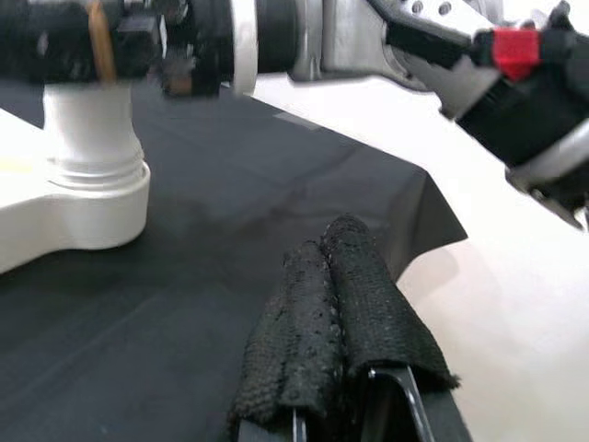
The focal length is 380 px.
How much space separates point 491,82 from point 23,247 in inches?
9.27

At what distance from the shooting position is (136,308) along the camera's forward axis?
190mm

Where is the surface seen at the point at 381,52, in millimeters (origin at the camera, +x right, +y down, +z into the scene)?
(40, -81, 180)

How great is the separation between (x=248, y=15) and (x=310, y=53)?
3.5 cm

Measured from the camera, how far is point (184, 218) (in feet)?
0.861

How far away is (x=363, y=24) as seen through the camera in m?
0.176

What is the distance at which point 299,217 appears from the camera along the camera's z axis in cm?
29.9

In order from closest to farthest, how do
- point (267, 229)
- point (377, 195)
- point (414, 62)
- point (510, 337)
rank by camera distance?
1. point (414, 62)
2. point (267, 229)
3. point (377, 195)
4. point (510, 337)

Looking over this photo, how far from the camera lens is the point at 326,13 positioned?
17.7cm

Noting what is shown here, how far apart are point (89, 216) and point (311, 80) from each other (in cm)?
13.9

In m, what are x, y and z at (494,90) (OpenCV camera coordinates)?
(0.086, -0.057, 0.164)

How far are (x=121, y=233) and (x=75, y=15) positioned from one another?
0.115 meters

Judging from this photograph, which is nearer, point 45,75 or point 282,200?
point 45,75

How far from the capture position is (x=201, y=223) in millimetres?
263

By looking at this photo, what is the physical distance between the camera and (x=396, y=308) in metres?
0.062

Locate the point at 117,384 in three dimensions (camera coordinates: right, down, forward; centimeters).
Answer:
(-7.6, 6.9, 15.6)

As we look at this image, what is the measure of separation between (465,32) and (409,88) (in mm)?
39

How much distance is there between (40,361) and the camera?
157mm

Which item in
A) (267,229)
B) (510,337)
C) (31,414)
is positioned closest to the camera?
(31,414)

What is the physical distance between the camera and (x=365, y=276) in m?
0.069

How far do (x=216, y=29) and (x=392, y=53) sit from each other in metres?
0.083

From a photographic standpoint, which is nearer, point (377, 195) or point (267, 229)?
point (267, 229)

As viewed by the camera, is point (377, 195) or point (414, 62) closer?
point (414, 62)
